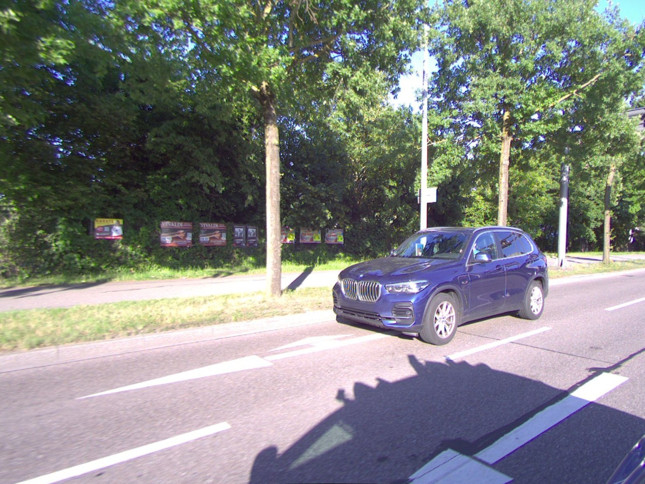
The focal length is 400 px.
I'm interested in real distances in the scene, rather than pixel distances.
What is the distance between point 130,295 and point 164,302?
4.37 feet

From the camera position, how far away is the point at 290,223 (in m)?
16.6

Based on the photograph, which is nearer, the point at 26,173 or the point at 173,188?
the point at 26,173

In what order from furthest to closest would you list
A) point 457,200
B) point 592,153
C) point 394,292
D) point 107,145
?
point 457,200 → point 592,153 → point 107,145 → point 394,292

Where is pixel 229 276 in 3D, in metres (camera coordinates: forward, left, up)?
(12.46, 2.86, -1.02)

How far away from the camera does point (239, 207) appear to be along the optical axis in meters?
16.5

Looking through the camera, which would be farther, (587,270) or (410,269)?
(587,270)

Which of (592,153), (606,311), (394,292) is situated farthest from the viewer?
(592,153)

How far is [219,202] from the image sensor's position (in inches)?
634

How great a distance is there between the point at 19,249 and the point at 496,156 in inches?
643

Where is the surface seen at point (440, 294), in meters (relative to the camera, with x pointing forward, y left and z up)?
(5.74, -1.71, -0.73)

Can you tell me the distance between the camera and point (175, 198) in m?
14.5

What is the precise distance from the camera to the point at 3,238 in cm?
1077

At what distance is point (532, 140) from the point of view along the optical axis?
582 inches

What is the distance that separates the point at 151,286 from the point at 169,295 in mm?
1282

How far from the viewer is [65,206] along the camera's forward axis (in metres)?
11.6

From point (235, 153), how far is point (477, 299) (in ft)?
40.4

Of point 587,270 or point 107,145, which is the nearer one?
point 107,145

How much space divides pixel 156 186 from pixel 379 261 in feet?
33.5

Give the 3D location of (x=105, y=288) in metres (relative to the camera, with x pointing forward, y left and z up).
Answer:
(9.86, 5.23, -1.07)

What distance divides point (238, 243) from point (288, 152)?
422 centimetres

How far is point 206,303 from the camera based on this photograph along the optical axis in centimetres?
834

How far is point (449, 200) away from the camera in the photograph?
25.7 meters
